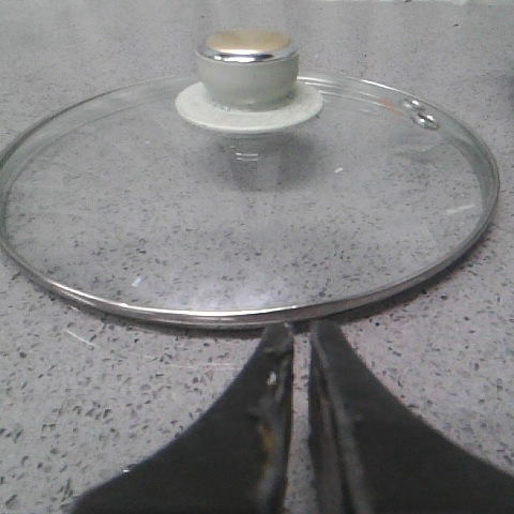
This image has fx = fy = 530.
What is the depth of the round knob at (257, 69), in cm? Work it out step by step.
Actual size ≈ 4.9 cm
Endpoints: (198, 69), (297, 69)
Size in pixels = 297 - 198 = 99 px
Distance from the camera = focal length · actual size / size in pixels = 530 · 4.9 / 99 = 26.2 cm
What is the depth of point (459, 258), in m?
0.219
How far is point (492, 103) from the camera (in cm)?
35.5
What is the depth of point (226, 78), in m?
0.254
